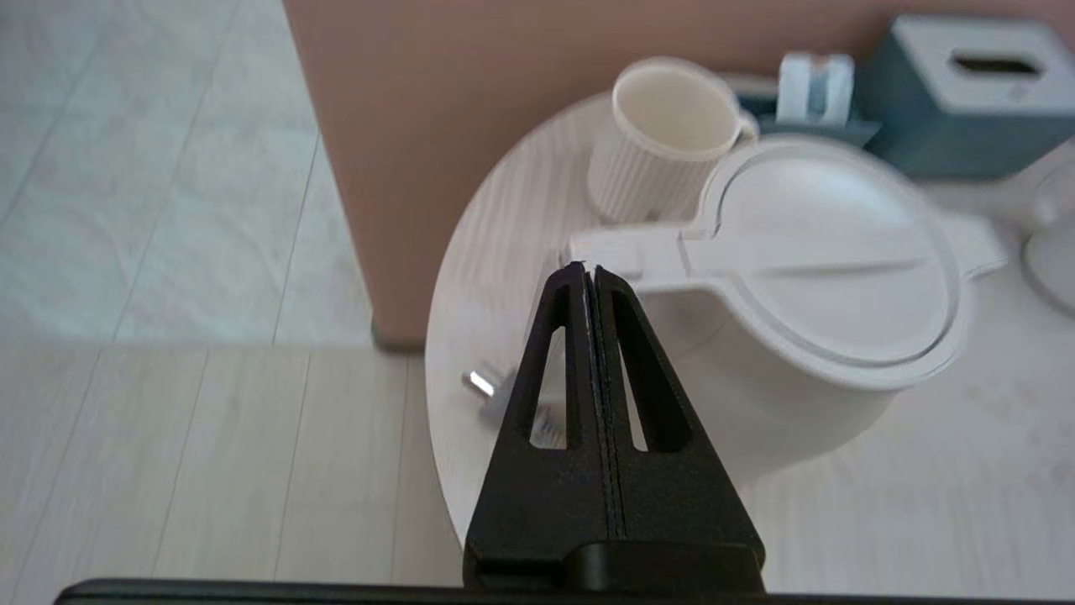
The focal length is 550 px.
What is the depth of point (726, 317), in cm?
21.3
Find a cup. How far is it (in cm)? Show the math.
Location: (677, 124)
Opposite edges: (600, 213), (715, 74)
Size in the image = sqrt((715 - 600)**2 + (213 - 74)**2) = 180 px
Real size ~ 13.0 cm
Depth = focal length * real size / size in the image = 550 * 13.0 / 180 = 39.7 cm
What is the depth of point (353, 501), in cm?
104.6
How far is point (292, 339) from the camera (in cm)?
117.4
